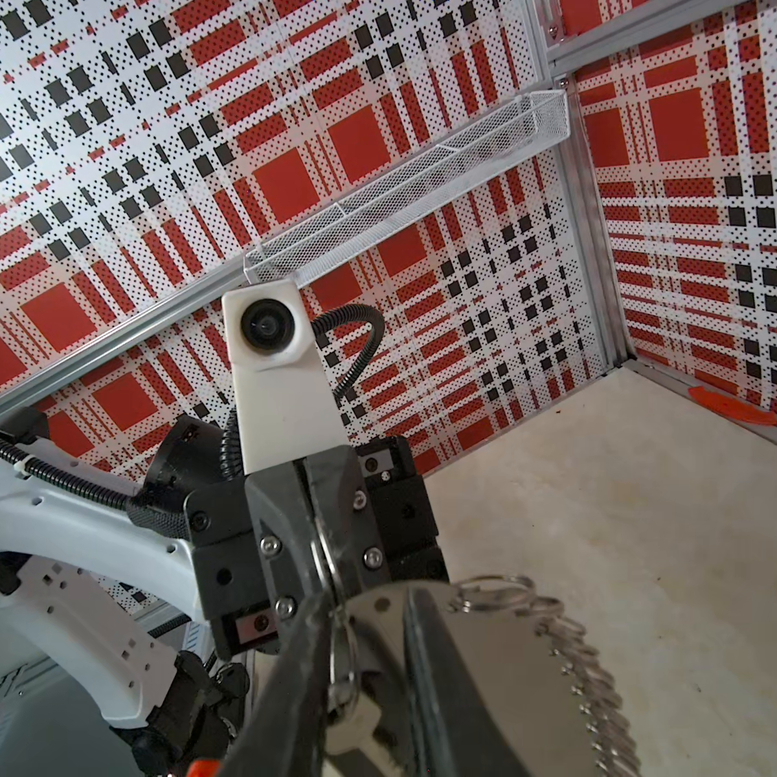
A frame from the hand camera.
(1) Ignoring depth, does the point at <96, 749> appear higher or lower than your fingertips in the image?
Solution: lower
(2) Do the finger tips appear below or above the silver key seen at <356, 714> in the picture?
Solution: above
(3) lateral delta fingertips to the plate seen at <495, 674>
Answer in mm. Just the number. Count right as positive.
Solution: +30
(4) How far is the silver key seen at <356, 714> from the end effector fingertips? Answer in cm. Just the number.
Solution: 1.9
